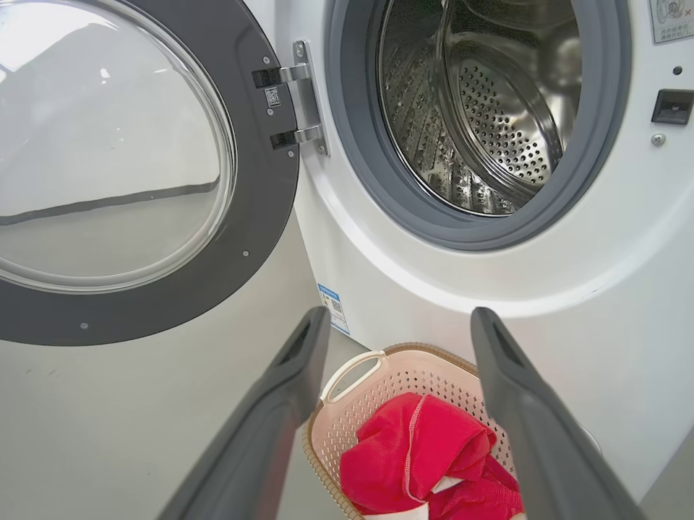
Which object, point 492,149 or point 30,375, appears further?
point 30,375

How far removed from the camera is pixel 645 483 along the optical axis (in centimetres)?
34.1

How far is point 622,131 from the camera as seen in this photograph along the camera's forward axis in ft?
0.794

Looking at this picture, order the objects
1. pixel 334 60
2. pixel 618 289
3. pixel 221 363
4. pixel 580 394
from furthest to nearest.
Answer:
pixel 221 363
pixel 334 60
pixel 580 394
pixel 618 289

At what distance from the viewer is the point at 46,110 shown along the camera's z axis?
362mm

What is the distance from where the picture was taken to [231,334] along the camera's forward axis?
85.4 centimetres

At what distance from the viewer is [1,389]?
830mm

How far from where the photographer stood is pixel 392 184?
491 mm

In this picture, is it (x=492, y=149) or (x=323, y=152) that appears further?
(x=492, y=149)

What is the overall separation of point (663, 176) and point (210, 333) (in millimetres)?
877

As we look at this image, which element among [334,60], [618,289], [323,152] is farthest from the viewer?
[323,152]

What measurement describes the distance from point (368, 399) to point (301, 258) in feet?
2.060

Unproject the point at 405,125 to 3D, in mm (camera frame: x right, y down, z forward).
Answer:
(104, -241, 625)

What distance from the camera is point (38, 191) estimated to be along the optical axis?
0.384 meters

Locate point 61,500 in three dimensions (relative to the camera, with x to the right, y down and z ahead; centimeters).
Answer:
(-44.1, 37.3, 57.0)

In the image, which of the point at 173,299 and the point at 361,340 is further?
the point at 361,340

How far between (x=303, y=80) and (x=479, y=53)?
0.339 metres

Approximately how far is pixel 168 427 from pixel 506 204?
73.7 cm

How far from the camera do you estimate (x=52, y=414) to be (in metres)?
0.742

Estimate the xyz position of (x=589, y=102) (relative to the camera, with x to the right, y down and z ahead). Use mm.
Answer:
(184, -120, 247)

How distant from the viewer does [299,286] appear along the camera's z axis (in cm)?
97.0

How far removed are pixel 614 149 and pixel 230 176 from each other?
41.4 centimetres

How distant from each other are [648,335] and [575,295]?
0.066 metres
